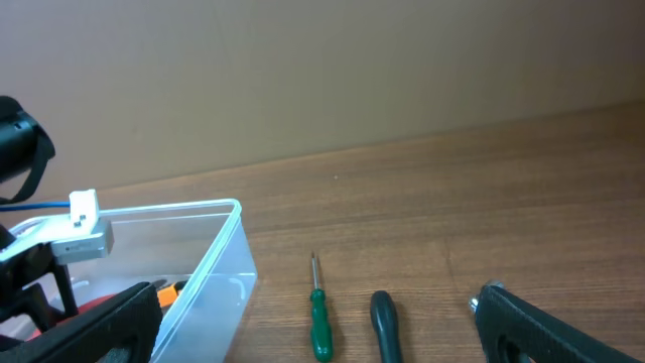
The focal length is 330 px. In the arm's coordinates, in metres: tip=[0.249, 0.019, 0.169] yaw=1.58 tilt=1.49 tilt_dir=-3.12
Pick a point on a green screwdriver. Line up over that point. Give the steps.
Green screwdriver: pixel (320, 329)
Spot straight below the gripper: below the image
Offset right in the image ≈ -0.035 m
Offset up in the image ≈ 0.118 m
Image right, in the arm's axes = (cos(yaw), sin(yaw)) = (cos(1.58), sin(1.58)) = (-0.009, 1.000)
Image up, in the arm's axes = (-sin(yaw), cos(yaw)) = (-1.000, -0.009)
Move = offset right · image right + offset up · image up = -0.035 · (-0.009, 1.000) + 0.118 · (-1.000, -0.009) = (-0.118, -0.036) m
Target = tip + move = (0.249, 0.019) + (-0.118, -0.036) = (0.131, -0.017) m
Distance to move = √((-0.118)² + (-0.036)²) = 0.123 m
Lined up before moving (within 0.02 m)? 0.123 ≥ 0.02, so no
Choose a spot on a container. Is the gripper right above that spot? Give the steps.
Container: pixel (179, 241)
Spot straight below the gripper: below the image
Offset right in the image ≈ -0.191 m
Offset up in the image ≈ 0.225 m
Image right, in the arm's axes = (cos(yaw), sin(yaw)) = (cos(1.58), sin(1.58)) = (-0.009, 1.000)
Image up, in the arm's axes = (-sin(yaw), cos(yaw)) = (-1.000, -0.009)
Move = offset right · image right + offset up · image up = -0.191 · (-0.009, 1.000) + 0.225 · (-1.000, -0.009) = (-0.223, -0.193) m
Target = tip + move = (0.249, 0.019) + (-0.223, -0.193) = (0.026, -0.174) m
Distance to move = √((-0.223)² + (-0.193)²) = 0.295 m
Lined up (within 0.02 m)? 0.295 ≥ 0.02, so no
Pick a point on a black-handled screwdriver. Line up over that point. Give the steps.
Black-handled screwdriver: pixel (381, 306)
Spot straight below the gripper: below the image
Offset right in the image ≈ 0.020 m
Offset up in the image ≈ 0.131 m
Image right, in the arm's axes = (cos(yaw), sin(yaw)) = (cos(1.58), sin(1.58)) = (-0.009, 1.000)
Image up, in the arm's axes = (-sin(yaw), cos(yaw)) = (-1.000, -0.009)
Move = offset right · image right + offset up · image up = 0.020 · (-0.009, 1.000) + 0.131 · (-1.000, -0.009) = (-0.131, 0.019) m
Target = tip + move = (0.249, 0.019) + (-0.131, 0.019) = (0.118, 0.038) m
Distance to move = √((-0.131)² + 0.019²) = 0.132 m
Lined up before moving (within 0.02 m)? 0.132 ≥ 0.02, so no
